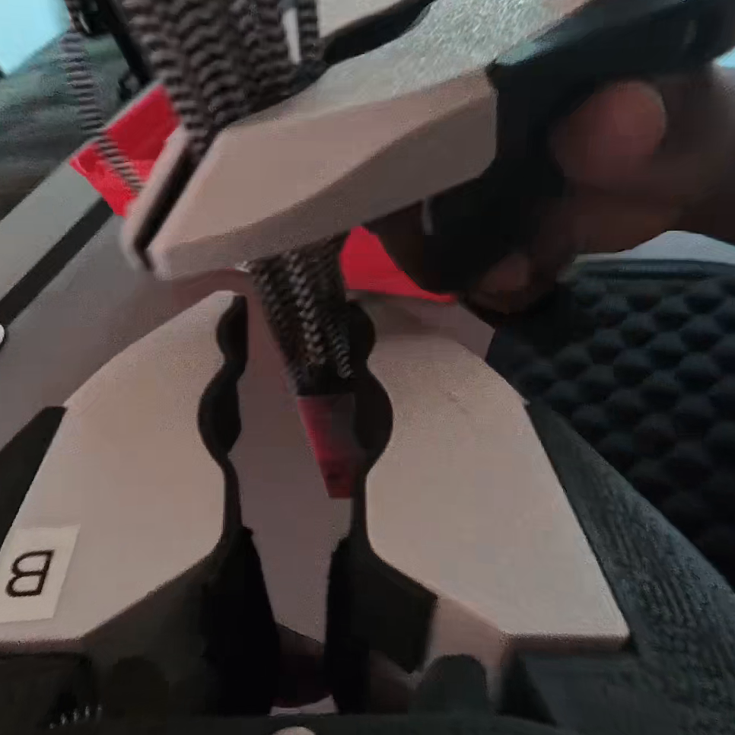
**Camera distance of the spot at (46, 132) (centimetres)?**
316 centimetres

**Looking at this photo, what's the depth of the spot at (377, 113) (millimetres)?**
87 millimetres

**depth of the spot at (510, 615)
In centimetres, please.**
7 centimetres

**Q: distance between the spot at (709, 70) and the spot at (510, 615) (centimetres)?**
15 centimetres

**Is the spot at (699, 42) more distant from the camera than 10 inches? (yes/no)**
No

